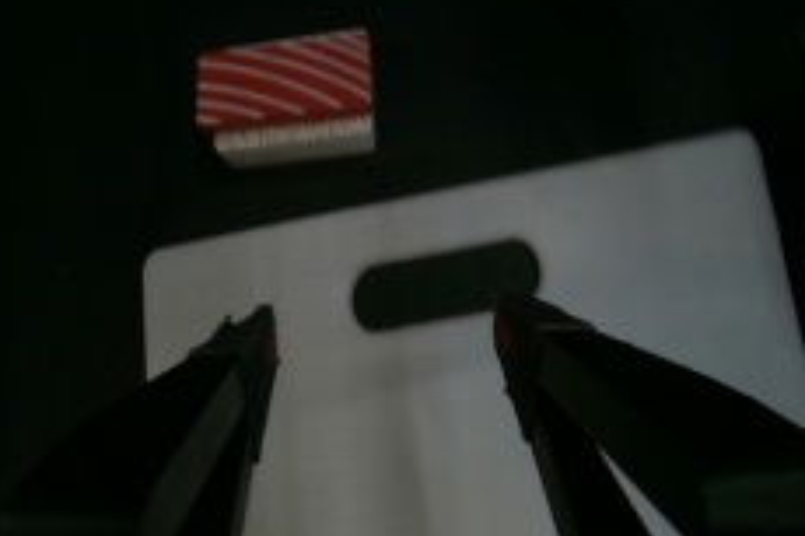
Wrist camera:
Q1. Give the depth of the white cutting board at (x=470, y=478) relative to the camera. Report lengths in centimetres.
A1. About 23.2 cm from the camera.

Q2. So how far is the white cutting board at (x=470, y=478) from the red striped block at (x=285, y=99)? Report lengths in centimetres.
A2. Estimated: 14.7 cm.

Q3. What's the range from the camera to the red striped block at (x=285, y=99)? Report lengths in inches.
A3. Close to 9.7 in.

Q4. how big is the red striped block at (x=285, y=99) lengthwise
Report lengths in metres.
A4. It's 0.081 m long.

